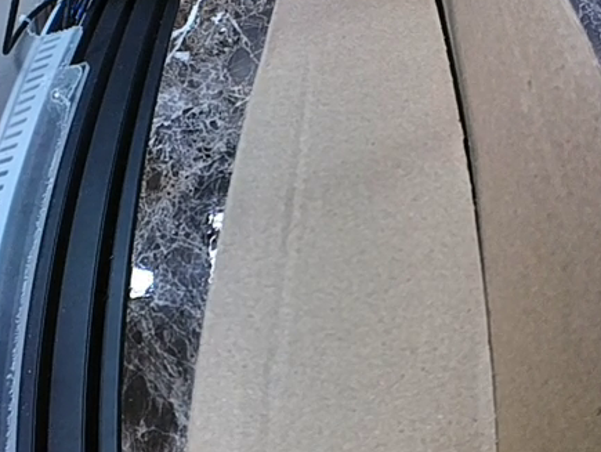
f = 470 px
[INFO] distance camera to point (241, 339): 7.6 centimetres.
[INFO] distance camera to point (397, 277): 8.0 centimetres.
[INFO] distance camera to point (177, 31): 30.2 centimetres.
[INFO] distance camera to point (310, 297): 7.9 centimetres.
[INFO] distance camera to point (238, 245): 8.6 centimetres.
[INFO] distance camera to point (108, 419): 18.2 centimetres.
